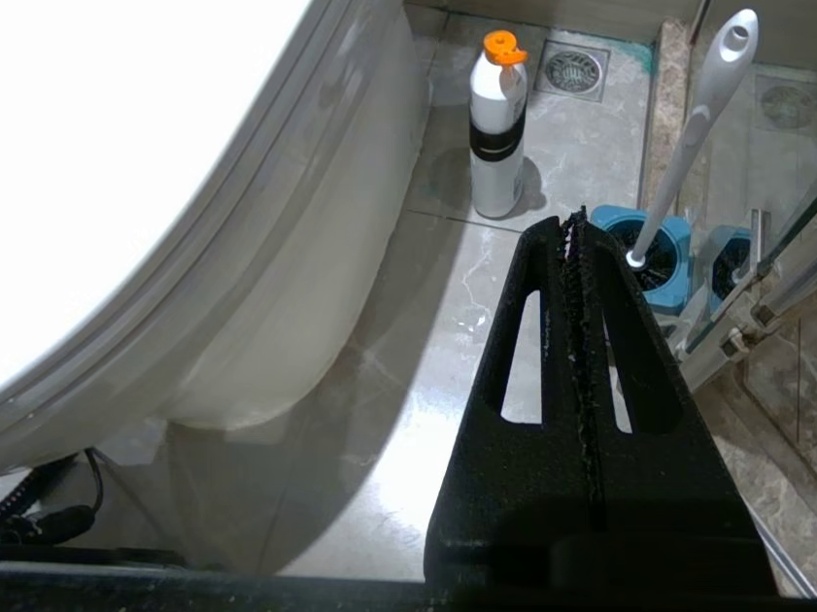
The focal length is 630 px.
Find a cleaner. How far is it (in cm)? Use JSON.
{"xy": [497, 134], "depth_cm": 63.5}
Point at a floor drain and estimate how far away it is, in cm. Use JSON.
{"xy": [572, 71], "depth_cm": 88.4}
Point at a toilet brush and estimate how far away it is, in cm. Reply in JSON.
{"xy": [700, 128], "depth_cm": 42.1}
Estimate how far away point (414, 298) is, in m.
0.737
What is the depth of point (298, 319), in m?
0.626
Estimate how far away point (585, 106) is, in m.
0.859
